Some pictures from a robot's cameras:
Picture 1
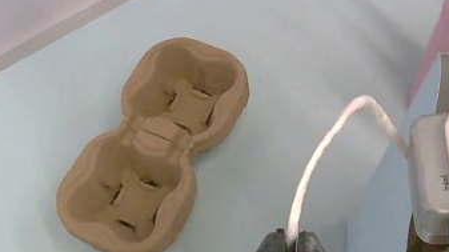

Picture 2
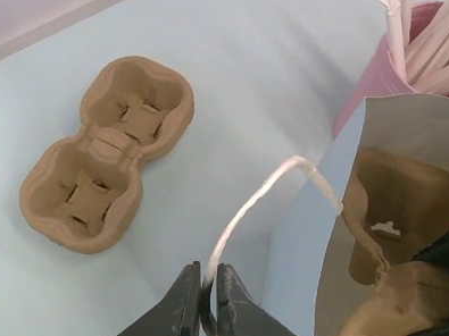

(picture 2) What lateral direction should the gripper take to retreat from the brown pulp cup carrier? Right
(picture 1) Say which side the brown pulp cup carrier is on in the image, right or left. Left
